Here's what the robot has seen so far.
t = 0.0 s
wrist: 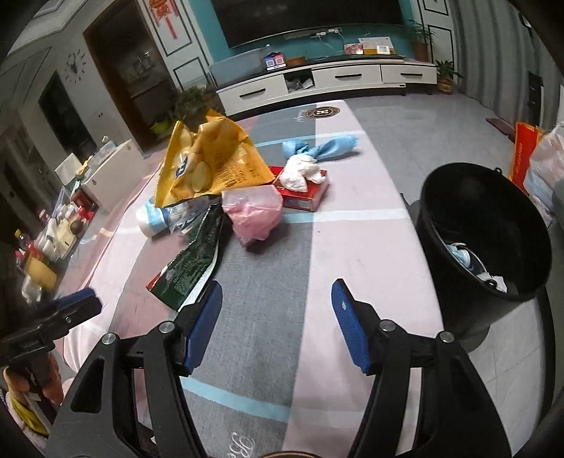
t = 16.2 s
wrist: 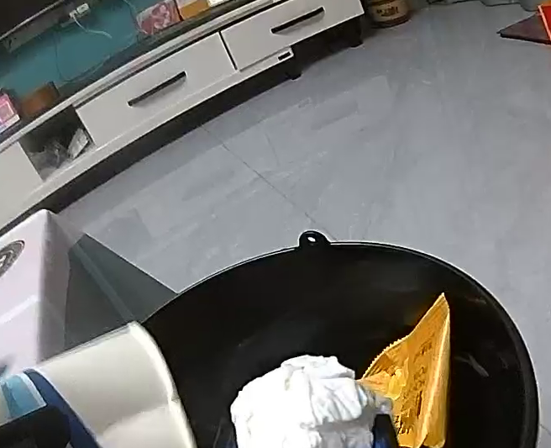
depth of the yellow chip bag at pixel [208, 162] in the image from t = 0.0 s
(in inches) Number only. 9.3
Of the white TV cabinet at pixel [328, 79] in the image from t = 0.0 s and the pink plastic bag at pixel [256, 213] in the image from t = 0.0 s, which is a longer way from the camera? white TV cabinet
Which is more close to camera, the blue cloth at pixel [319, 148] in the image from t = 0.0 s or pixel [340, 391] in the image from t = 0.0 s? pixel [340, 391] in the image from t = 0.0 s
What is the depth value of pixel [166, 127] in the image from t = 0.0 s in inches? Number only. 106.1
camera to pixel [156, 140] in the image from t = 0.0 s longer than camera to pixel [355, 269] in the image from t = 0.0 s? yes
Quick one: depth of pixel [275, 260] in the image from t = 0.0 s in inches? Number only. 9.0
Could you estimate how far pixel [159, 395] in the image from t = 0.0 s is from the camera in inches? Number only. 1.6
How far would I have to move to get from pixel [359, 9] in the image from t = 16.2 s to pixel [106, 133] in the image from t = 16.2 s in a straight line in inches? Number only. 44.8
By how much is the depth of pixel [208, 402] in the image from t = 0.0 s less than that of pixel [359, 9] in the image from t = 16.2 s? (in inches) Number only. 75.0
